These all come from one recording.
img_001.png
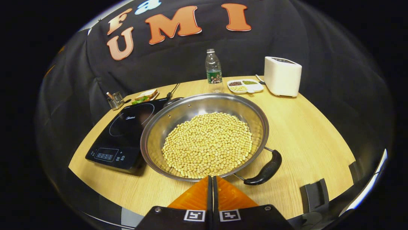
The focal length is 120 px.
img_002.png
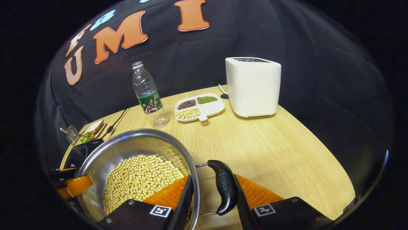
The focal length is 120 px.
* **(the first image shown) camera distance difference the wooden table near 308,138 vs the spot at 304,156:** 0.04 m
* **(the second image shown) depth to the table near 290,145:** 0.19 m
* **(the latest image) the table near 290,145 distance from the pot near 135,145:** 0.32 m
